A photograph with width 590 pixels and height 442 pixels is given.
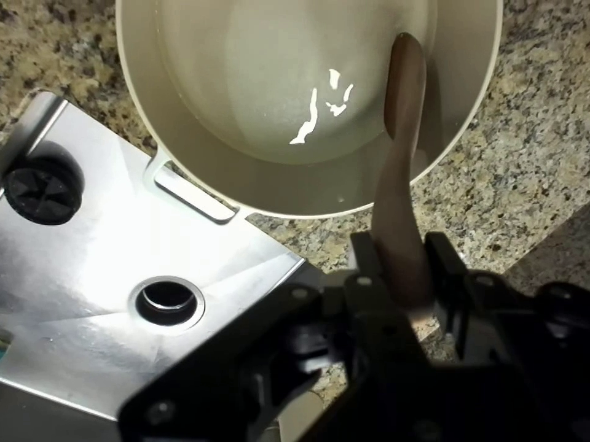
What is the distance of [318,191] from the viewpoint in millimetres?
378

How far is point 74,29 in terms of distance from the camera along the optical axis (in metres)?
0.365

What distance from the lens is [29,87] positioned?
1.254ft

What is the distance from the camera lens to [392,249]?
156 mm

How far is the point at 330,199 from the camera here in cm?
36.9

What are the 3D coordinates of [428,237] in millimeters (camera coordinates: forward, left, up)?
(163, -49, -6)

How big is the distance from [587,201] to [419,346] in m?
0.537

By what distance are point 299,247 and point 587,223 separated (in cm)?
33.6

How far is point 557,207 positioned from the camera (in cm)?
51.6

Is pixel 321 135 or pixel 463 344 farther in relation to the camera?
pixel 321 135

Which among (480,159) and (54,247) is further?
(54,247)

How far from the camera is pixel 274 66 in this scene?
0.387 meters

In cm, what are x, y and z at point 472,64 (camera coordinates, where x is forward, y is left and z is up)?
(32.5, -13.1, 11.6)

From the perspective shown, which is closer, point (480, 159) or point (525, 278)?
point (480, 159)

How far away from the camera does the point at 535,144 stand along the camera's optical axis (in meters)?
0.470

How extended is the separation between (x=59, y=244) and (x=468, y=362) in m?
0.631
